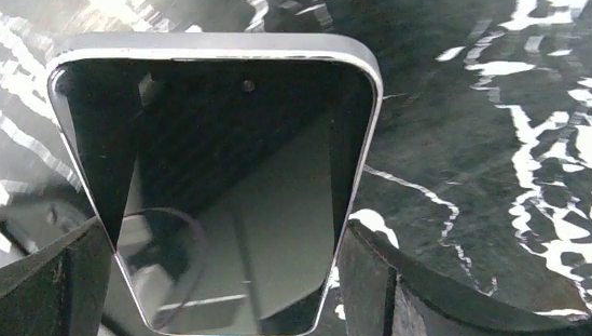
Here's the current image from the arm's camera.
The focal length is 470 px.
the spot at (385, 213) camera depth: 201mm.
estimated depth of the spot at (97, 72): 91mm.
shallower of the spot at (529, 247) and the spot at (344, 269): The spot at (344, 269).
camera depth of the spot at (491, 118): 161mm.
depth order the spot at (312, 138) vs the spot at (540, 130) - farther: The spot at (540, 130).
